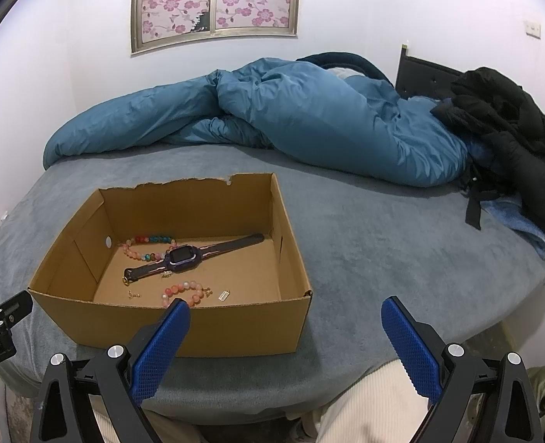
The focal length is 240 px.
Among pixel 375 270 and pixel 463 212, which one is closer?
pixel 375 270

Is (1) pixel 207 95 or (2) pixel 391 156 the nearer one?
(2) pixel 391 156

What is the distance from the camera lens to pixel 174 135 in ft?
2.21

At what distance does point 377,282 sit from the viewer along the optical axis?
0.957ft

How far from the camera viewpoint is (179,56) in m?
1.35

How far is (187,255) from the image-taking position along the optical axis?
302 mm

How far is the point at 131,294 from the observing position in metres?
0.27

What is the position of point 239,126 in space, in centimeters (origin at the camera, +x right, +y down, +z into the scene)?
(-9.6, -27.3, 64.3)

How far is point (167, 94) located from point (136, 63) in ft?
4.07

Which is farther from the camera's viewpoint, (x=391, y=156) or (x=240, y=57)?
(x=240, y=57)

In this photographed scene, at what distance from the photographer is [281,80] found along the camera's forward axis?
489 millimetres

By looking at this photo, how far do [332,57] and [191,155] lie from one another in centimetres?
62.5

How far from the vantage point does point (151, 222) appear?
342mm

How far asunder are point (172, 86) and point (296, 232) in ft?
2.01

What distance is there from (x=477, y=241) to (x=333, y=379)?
41.2 centimetres

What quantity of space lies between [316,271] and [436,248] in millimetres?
226

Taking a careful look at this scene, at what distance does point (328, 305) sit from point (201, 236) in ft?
0.70

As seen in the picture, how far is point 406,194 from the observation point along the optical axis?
47.4 centimetres

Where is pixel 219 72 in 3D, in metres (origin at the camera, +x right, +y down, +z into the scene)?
(-0.164, -0.454, 0.612)

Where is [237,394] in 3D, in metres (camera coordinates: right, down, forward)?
(-0.037, 0.165, 0.185)

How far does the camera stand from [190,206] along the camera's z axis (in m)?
0.33

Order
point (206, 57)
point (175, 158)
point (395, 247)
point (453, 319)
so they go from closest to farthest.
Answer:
point (453, 319)
point (395, 247)
point (175, 158)
point (206, 57)

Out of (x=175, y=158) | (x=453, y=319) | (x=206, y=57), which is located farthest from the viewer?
(x=206, y=57)
